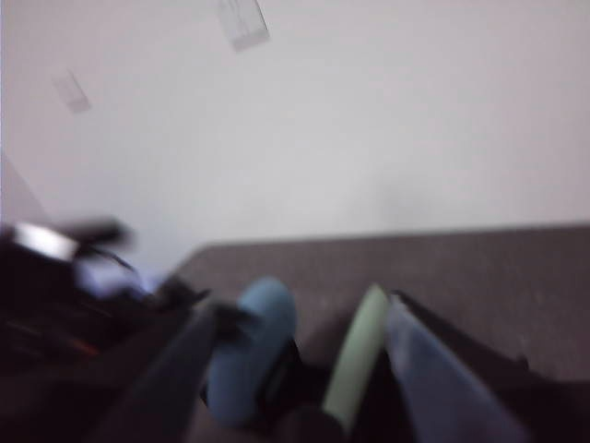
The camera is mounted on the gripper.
Find the depth of pixel x=15, y=125. Give it in m.
Answer:
1.118
Find the depth of the green plate at x=357, y=355. Give it in m.
Answer:
0.090
Find the depth of pixel x=222, y=173. Give it in m.
Answer:
0.970
Find the depth of pixel x=455, y=386. Give it in m.
Answer:
0.077
Find the depth of pixel x=454, y=101. Give it in m.
Answer:
0.692
Find the depth of pixel x=543, y=202. Give it in m.
Answer:
0.735
What's the camera-distance offset of pixel x=321, y=155 beyond pixel x=488, y=292 (m)?
Answer:
0.189
Not the pixel distance, the real one: how far is pixel x=543, y=202 from the green plate at x=357, y=355 (m)?
Answer:
0.768
